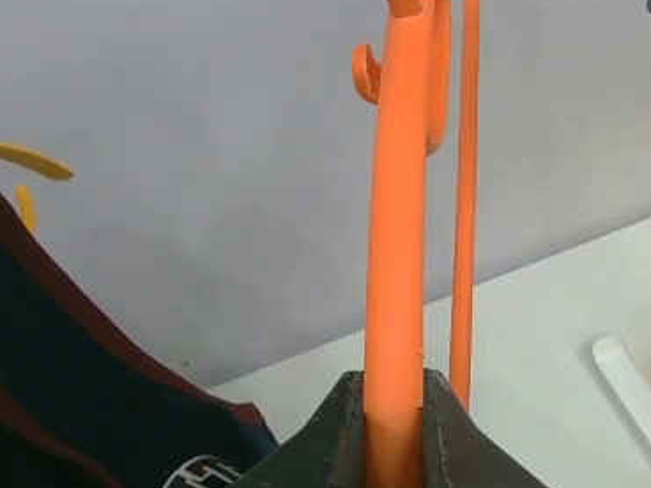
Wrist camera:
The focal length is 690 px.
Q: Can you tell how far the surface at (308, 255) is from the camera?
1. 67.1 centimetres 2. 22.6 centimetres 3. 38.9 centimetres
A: 1
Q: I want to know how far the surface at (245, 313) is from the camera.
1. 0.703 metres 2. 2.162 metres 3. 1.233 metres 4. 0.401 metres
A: 1
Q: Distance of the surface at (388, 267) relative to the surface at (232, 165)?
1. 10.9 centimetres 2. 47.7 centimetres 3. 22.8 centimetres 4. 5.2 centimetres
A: 2
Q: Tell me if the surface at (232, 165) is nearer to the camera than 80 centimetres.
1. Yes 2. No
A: 1
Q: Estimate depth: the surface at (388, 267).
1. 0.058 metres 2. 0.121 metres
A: 2
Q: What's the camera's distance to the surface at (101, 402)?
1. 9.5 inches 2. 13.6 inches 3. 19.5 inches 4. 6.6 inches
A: 2
